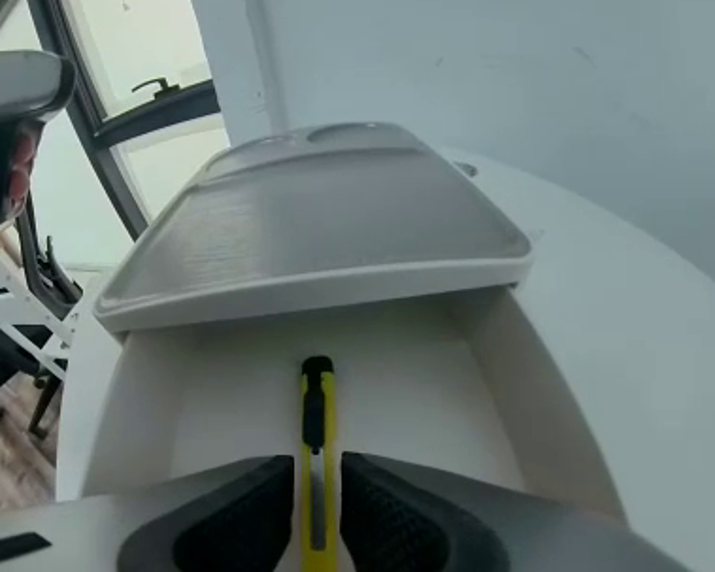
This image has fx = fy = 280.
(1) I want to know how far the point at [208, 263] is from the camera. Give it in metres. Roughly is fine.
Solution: 0.12
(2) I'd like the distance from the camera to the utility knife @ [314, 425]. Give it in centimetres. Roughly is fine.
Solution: 13
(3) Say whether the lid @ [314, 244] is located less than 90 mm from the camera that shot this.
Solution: No
